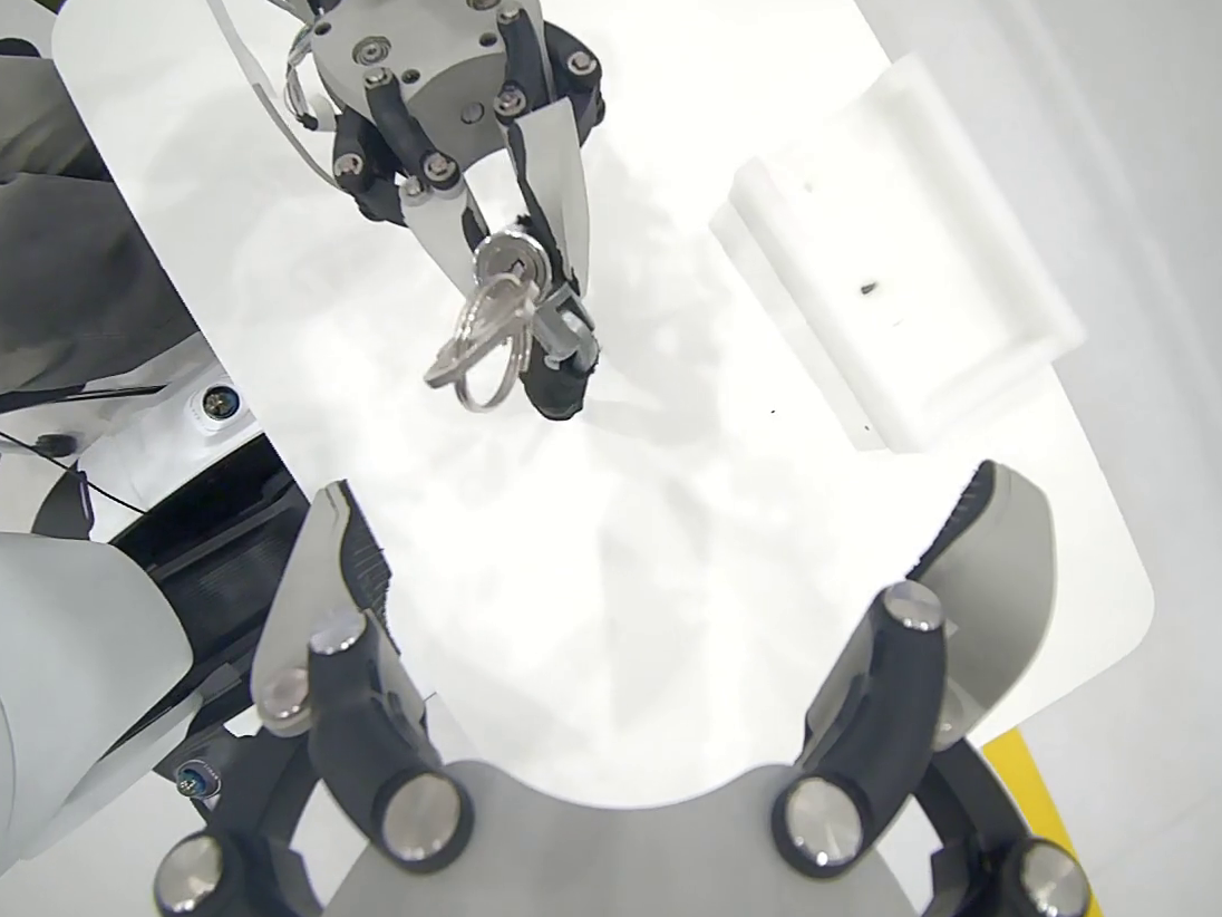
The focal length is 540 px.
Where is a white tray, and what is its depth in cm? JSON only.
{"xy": [931, 256], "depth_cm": 41.8}
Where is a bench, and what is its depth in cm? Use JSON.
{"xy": [729, 54], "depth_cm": 41.4}
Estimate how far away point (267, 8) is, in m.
0.405
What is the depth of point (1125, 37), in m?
0.974
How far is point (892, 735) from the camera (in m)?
0.068
